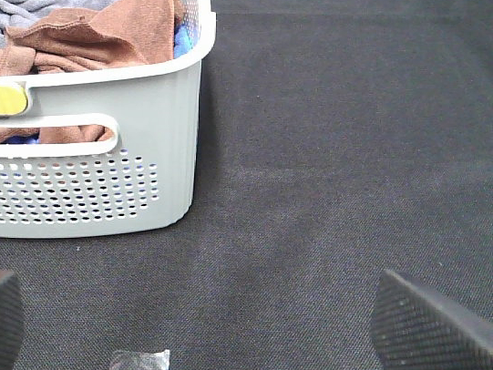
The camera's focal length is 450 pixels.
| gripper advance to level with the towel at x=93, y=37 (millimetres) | 363 |
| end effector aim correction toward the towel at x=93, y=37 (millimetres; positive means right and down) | [-98, -50] |
